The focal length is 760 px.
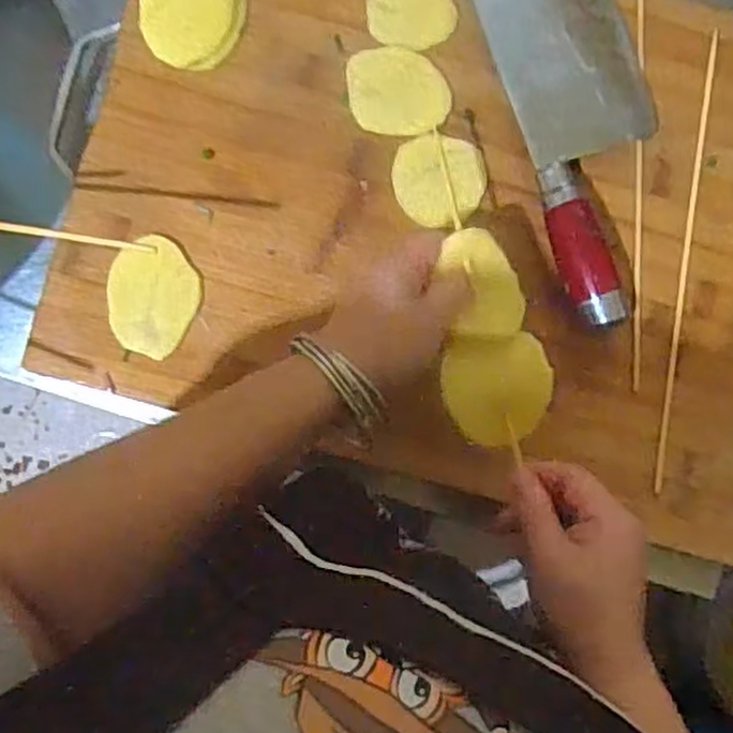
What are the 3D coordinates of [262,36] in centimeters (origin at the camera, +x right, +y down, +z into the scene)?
(-6.8, -21.5, 51.3)

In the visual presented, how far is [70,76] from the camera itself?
52.2cm

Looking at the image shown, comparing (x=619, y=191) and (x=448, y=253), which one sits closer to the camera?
(x=448, y=253)

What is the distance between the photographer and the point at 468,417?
425mm

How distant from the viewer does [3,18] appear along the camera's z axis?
550mm

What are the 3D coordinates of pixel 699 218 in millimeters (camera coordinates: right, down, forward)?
(223, -99, 519)

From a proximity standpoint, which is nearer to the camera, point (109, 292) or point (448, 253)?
point (448, 253)

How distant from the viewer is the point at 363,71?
0.510m

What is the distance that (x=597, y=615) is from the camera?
1.254 ft

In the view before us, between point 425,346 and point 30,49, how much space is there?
1.257ft

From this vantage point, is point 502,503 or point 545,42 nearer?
point 502,503

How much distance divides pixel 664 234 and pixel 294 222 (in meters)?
0.246

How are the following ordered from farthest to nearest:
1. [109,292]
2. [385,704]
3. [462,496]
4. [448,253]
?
[109,292]
[448,253]
[462,496]
[385,704]

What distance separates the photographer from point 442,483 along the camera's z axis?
1.316 feet

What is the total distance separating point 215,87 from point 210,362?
180mm

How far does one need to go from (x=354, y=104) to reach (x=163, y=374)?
0.215 meters

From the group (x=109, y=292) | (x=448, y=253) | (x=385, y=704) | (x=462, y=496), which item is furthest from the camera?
(x=109, y=292)

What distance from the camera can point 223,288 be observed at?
1.642ft

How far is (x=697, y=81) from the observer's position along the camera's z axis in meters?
0.525

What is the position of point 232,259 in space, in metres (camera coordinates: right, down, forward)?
(-0.087, -0.069, 0.501)

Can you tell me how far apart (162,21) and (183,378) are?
22.7 cm

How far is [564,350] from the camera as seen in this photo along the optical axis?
0.510 metres

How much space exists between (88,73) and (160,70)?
57 mm
